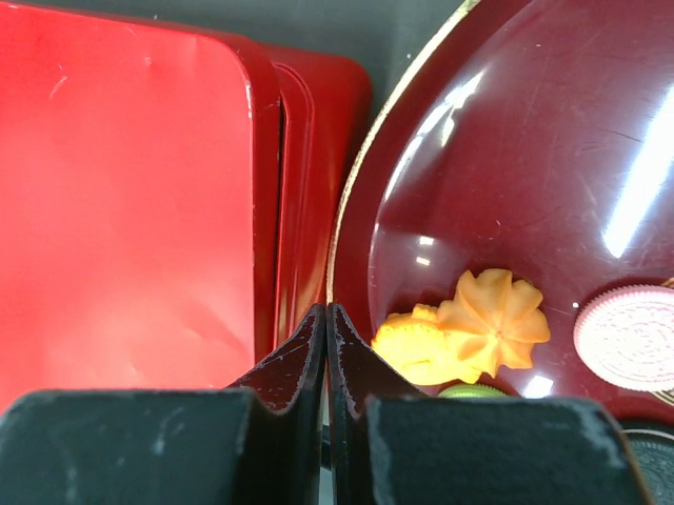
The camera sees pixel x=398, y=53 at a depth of fifteen centimetres.
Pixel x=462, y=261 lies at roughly seventeen centimetres from the camera.
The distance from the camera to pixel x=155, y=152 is fourteen centimetres.
